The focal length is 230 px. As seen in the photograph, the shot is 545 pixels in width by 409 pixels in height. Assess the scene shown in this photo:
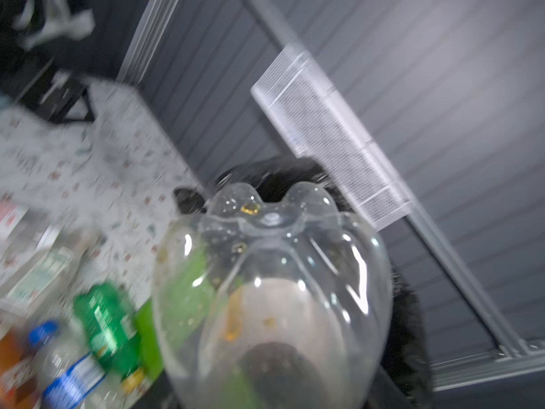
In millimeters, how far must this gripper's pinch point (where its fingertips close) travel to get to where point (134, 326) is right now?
394

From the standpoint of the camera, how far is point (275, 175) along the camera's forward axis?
28.5cm

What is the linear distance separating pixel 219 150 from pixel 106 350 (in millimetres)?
533

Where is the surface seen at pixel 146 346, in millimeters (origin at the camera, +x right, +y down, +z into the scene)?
(-203, 214, 375)

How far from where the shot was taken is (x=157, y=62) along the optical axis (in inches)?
29.46

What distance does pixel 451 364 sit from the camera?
1.820 ft

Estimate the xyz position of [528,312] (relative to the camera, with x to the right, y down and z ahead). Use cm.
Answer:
(53.1, 20.9, 47.2)

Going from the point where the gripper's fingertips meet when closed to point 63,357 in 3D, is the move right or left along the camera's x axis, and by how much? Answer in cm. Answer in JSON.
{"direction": "left", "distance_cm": 27.8}

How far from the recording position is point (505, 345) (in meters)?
0.489

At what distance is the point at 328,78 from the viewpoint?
0.534 m

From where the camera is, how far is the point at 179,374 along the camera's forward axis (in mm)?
65

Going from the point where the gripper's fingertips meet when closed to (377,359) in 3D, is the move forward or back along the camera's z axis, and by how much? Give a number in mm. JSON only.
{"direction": "back", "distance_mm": 21}

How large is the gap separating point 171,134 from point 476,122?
834mm

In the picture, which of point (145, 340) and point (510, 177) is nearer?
point (145, 340)

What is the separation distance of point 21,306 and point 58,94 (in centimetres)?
25.6

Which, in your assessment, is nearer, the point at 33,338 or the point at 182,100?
the point at 33,338

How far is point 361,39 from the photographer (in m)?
0.484

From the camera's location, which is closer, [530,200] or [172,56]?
[530,200]

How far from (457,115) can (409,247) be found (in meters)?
0.282

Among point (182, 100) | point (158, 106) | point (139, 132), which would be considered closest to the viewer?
point (139, 132)

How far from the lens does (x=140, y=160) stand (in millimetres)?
631

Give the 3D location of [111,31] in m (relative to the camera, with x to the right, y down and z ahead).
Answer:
(-0.463, -0.467, 0.651)

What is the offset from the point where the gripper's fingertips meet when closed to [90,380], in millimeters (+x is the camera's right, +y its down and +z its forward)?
(-244, 173, 218)

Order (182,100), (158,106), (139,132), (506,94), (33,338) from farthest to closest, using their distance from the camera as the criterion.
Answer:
(158,106) > (182,100) > (139,132) > (506,94) > (33,338)

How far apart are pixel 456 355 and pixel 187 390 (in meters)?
0.742

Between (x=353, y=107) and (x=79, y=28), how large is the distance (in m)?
0.494

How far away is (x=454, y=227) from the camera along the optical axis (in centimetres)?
49.4
